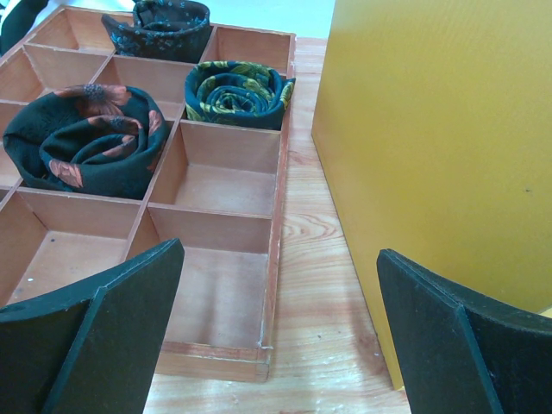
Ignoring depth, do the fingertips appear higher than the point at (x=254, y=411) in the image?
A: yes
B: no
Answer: A: yes
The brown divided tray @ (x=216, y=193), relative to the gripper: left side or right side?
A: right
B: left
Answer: B: left
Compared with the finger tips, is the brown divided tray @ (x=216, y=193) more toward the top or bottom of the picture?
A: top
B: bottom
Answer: A: top
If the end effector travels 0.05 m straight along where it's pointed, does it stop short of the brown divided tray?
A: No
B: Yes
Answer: B: Yes
